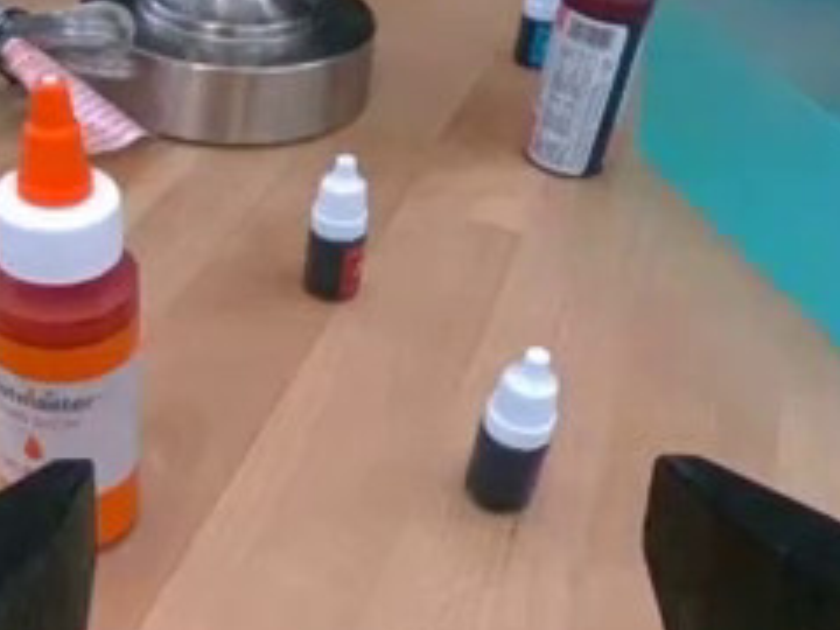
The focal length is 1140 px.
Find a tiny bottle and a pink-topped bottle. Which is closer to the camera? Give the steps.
Tiny bottle: pixel (344, 194), depth ≈ 35.8 cm
Pink-topped bottle: pixel (607, 1), depth ≈ 41.2 cm
Comparison: 35.8 < 41.2
Closer to the camera: tiny bottle
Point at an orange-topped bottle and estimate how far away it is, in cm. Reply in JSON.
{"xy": [54, 271], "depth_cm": 23.3}
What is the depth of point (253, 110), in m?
0.45
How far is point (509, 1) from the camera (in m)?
0.61
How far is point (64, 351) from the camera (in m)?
0.24
